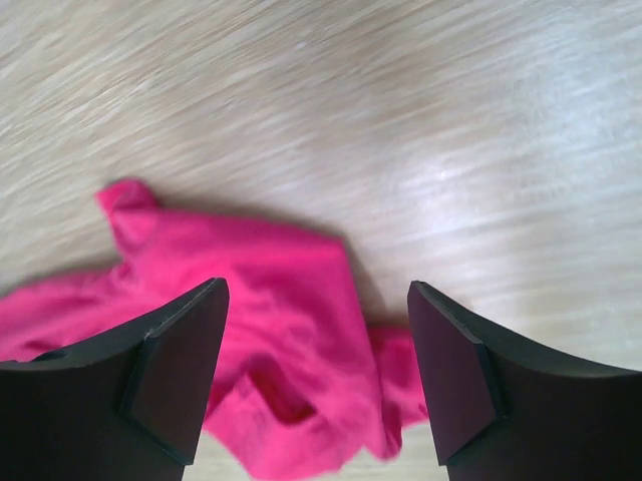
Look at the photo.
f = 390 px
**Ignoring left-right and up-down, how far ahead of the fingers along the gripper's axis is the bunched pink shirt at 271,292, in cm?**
5.7 cm.

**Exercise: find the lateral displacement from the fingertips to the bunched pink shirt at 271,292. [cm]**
Probably 3.1 cm left.

